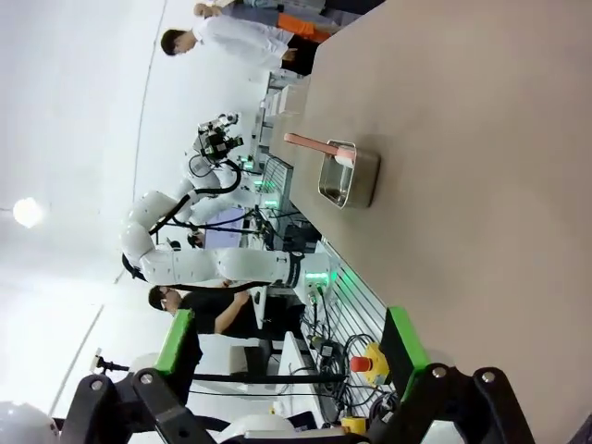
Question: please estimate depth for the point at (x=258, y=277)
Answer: 43.3 in.

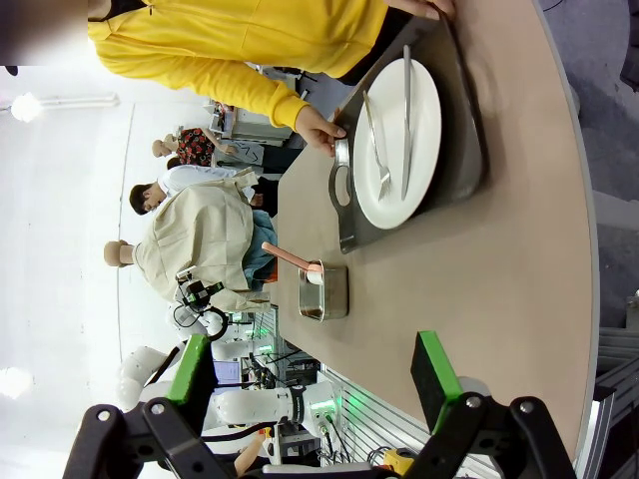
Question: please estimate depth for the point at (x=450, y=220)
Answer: 16.8 in.

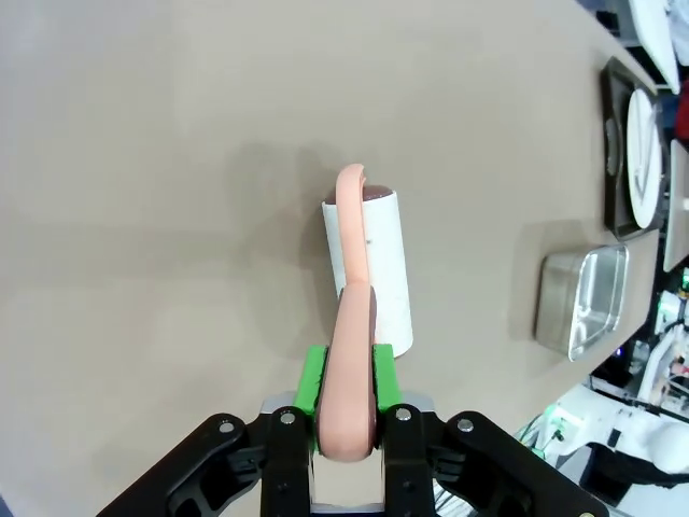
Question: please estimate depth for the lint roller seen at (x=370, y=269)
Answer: 8.1 in.

